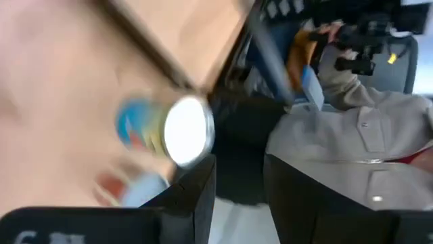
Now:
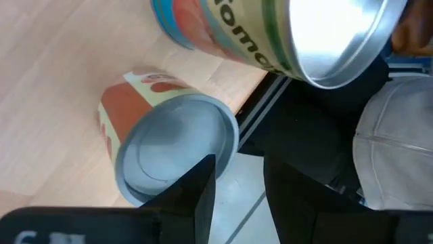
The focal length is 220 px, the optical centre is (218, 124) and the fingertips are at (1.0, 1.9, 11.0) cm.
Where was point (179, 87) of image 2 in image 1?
[138, 171]
